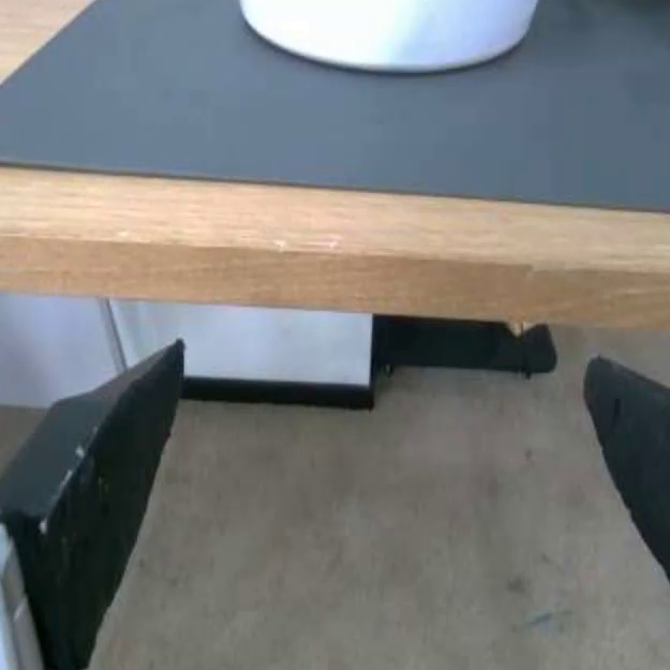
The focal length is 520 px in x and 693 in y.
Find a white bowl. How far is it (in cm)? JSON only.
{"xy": [376, 28], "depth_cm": 26.6}
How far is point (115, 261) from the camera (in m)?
0.199
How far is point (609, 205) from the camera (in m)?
0.216
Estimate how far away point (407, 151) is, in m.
0.236
